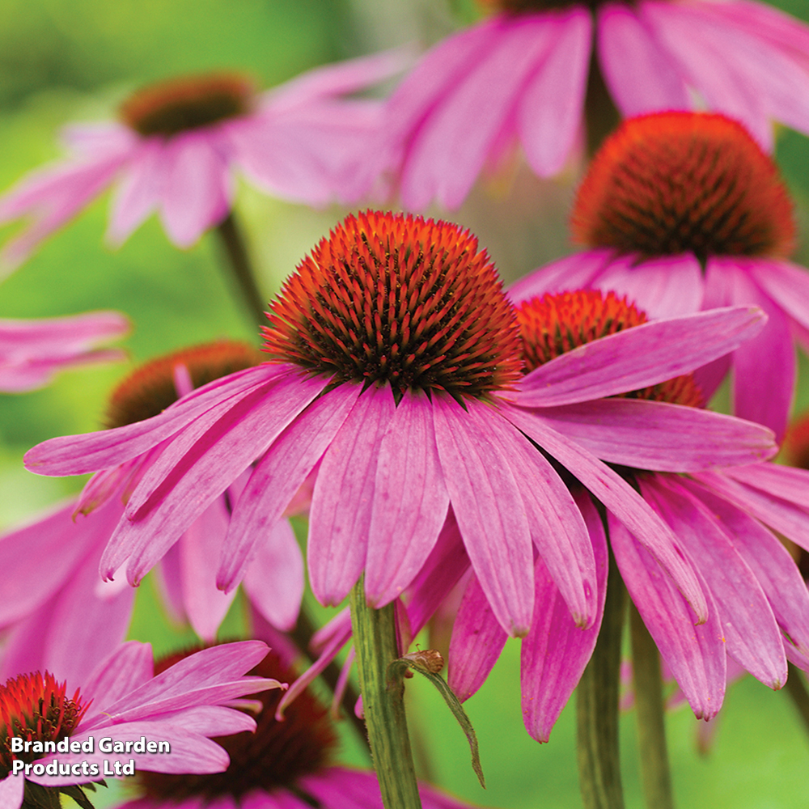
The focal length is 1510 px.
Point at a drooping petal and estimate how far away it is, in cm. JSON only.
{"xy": [141, 431], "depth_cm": 20.1}
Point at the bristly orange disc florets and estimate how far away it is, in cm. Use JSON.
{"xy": [397, 308], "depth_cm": 21.1}
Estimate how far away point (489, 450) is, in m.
0.19
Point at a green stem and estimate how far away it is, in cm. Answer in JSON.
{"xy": [241, 267], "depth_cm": 36.1}
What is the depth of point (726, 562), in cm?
19.9
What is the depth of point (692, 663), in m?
0.19
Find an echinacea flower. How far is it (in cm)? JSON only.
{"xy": [411, 427], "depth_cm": 19.5}
